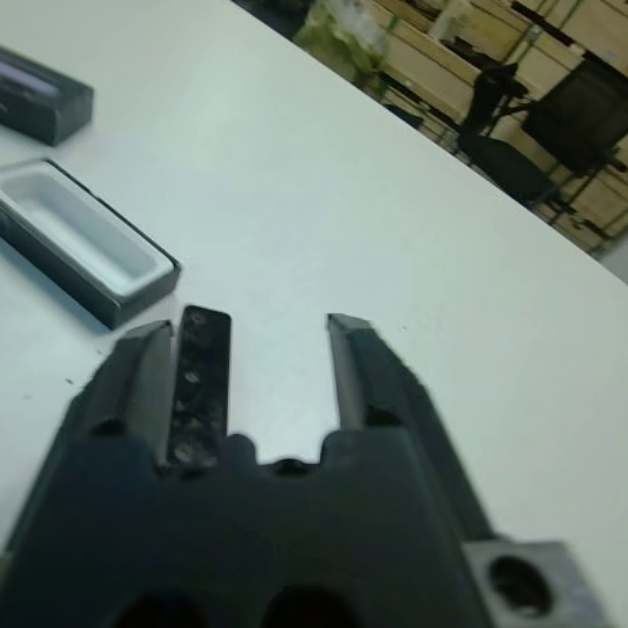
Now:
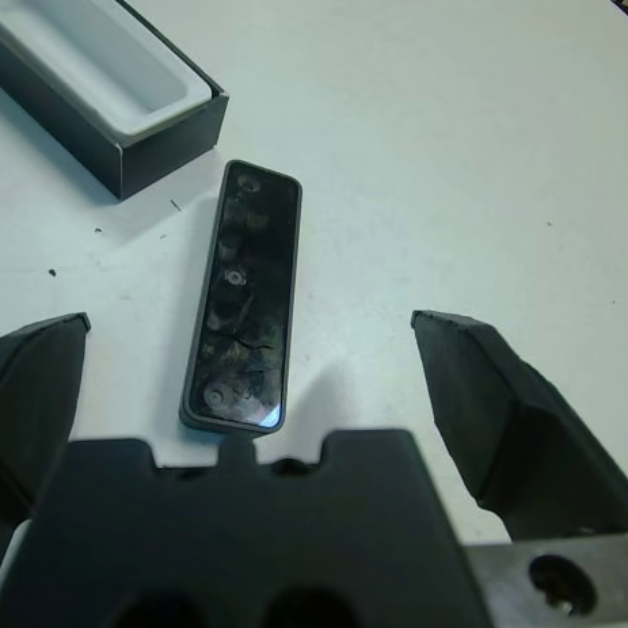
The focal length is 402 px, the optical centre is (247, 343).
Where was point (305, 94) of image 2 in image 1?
[231, 252]
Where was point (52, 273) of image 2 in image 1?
[69, 381]
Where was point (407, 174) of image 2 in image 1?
[302, 301]
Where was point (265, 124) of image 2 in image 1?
[205, 274]
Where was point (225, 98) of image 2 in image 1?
[181, 268]
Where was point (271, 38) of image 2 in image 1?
[206, 217]
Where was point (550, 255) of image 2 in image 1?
[405, 349]
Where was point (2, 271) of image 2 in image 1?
[36, 382]
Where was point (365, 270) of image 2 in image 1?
[278, 367]
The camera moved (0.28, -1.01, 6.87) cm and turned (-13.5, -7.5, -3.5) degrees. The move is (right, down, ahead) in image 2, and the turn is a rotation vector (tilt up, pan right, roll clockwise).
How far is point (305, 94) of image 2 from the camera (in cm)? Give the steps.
Match in image 1: (231, 252)
Lens distortion: small
Corrected for the turn = (231, 252) rotated by (13.5, 7.5, 3.5) degrees = (294, 145)
Parallax in y = 145 − 94 = 51 px
Pixels from centre = 145 − 343 = -198 px
Depth = (focal length × move down − pixels from centre × move ahead) ÷ parallax = (402 × (-1.01) − (-198) × 6.87) ÷ 51 = (-406.02 − (-1360.26)) ÷ 51 = 954.24 ÷ 51 = 18.7 cm
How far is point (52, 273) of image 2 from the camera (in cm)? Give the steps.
Match in image 1: (69, 381)
Lens distortion: small
Corrected for the turn = (69, 381) rotated by (13.5, 7.5, 3.5) degrees = (129, 277)
Parallax in x = 129 − 52 = 77 px
Pixels from centre = 129 − 247 = -118 px
Depth = (focal length × move right − pixels from centre × move ahead) ÷ parallax = (402 × 0.28 − (-118) × 6.87) ÷ 77 = (112.56 − (-810.66)) ÷ 77 = 923.22 ÷ 77 = 12.0 cm
